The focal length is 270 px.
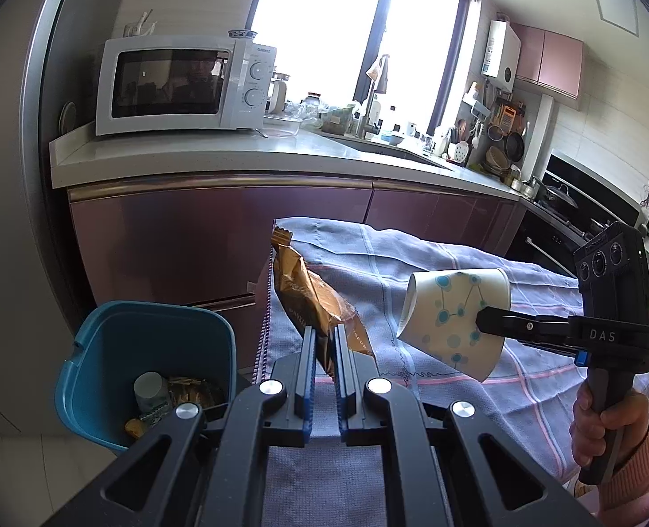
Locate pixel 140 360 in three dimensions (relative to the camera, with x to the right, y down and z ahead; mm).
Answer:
(-260, 136, 302)

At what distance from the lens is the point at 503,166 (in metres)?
1.745

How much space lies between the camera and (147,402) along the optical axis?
0.948 feet

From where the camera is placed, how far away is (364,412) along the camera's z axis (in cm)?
7.0

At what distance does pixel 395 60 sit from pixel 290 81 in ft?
2.242

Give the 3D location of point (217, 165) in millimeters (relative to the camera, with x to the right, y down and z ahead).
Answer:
(-196, -181, 452)

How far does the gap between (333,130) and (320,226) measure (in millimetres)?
813

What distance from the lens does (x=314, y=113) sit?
3.311 ft

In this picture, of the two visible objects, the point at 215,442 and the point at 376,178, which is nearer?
the point at 215,442

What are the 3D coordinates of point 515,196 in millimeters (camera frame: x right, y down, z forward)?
(1183, -414, 1346)

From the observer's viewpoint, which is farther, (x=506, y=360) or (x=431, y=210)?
(x=431, y=210)

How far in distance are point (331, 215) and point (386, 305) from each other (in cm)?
40.9

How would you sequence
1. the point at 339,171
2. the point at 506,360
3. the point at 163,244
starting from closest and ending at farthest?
the point at 506,360, the point at 163,244, the point at 339,171

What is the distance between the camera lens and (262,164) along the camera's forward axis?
50.1 centimetres

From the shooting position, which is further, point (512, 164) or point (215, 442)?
point (512, 164)

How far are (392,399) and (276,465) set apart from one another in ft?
0.393

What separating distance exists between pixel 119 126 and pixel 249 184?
14.60 inches

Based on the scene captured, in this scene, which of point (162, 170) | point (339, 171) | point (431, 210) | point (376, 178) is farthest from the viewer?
point (431, 210)

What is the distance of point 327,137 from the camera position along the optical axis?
104.2 cm

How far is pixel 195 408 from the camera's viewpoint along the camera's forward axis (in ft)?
0.213

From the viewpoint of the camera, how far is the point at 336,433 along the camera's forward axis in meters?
0.166

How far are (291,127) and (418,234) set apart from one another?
571mm

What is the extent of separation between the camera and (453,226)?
106.9 cm
